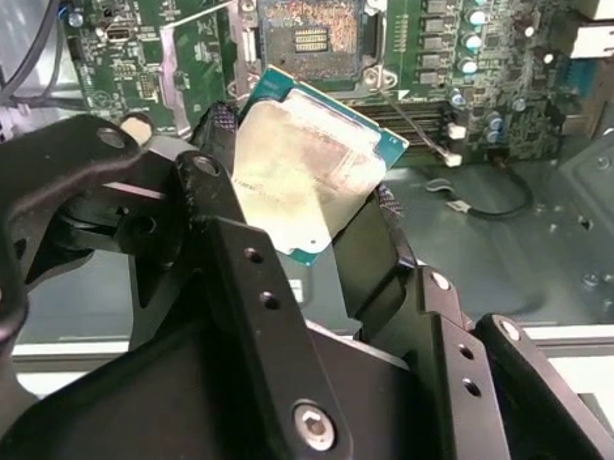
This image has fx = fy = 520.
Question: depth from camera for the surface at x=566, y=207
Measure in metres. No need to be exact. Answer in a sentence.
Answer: The surface at x=566, y=207 lies at roughly 0.30 metres from the camera.

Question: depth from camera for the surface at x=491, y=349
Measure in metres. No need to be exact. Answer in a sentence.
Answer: The surface at x=491, y=349 lies at roughly 0.11 metres from the camera.

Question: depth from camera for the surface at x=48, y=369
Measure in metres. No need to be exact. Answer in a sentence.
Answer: The surface at x=48, y=369 lies at roughly 0.24 metres from the camera.

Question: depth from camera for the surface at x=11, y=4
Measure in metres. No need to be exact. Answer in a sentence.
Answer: The surface at x=11, y=4 lies at roughly 0.29 metres from the camera.

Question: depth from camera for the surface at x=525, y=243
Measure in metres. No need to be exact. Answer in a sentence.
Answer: The surface at x=525, y=243 lies at roughly 0.30 metres from the camera.

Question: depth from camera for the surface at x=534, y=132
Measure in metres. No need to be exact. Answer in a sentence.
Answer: The surface at x=534, y=132 lies at roughly 0.34 metres from the camera.

